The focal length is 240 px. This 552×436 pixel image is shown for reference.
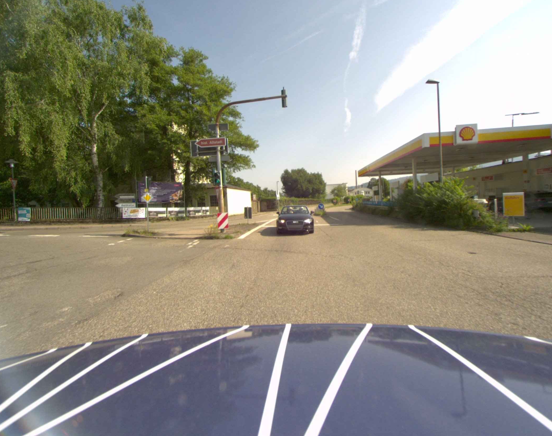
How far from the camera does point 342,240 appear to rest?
991cm

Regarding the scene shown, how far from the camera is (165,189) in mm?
20096

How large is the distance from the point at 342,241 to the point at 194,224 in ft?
42.6

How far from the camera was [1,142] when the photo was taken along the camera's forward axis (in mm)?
15348

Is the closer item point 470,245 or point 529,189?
point 470,245

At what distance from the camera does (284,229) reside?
10.7 metres

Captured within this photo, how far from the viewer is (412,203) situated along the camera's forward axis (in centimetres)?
1506

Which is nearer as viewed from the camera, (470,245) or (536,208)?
(470,245)

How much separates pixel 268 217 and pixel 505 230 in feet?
65.7

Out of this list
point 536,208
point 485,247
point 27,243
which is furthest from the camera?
point 536,208

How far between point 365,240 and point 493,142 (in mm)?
11214

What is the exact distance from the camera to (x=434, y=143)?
1378 cm

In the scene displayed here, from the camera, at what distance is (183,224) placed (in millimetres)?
18588

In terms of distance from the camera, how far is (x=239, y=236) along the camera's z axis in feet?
37.6

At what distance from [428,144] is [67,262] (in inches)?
695

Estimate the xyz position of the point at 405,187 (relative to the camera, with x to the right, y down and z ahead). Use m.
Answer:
(28.80, -6.86, 50.92)

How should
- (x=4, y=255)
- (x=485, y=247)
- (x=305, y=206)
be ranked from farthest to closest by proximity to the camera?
(x=305, y=206) → (x=4, y=255) → (x=485, y=247)

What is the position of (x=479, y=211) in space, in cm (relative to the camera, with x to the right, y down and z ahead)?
(955, -32, 1066)

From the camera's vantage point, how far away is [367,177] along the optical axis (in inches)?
1273

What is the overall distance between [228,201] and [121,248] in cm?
1862

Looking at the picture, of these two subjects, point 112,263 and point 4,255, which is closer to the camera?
point 112,263

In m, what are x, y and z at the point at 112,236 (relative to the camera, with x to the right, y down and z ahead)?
(-8.13, 0.89, 12.54)

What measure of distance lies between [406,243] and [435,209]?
514cm
